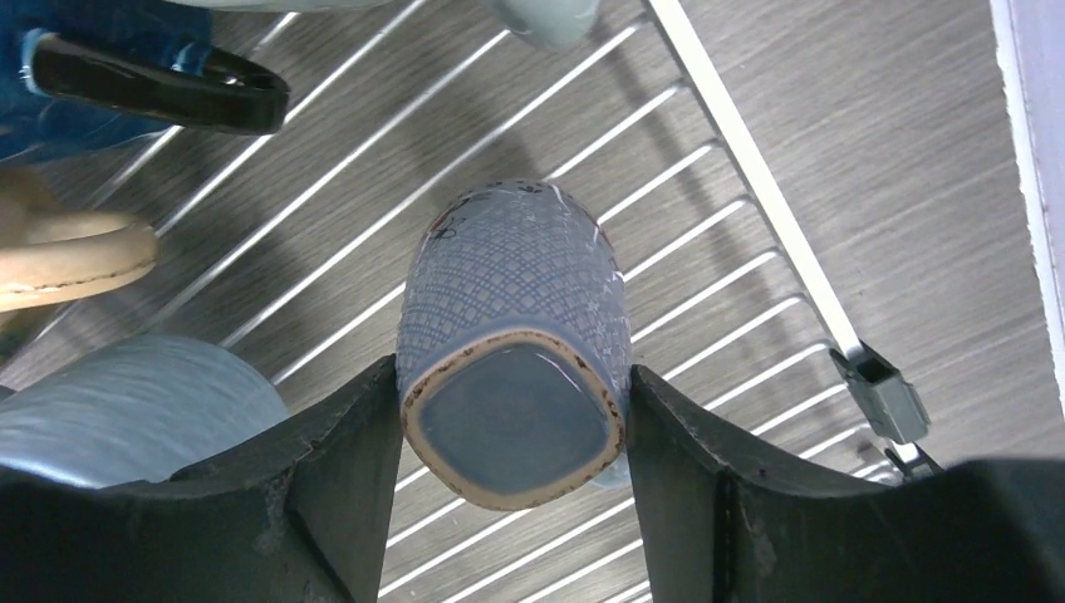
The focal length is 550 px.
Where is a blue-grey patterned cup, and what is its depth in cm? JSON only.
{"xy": [515, 314], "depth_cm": 11.3}
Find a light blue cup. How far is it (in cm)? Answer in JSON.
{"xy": [126, 408], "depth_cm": 15.9}
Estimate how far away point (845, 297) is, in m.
0.260
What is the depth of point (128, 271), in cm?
15.9
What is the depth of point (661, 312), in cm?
26.0
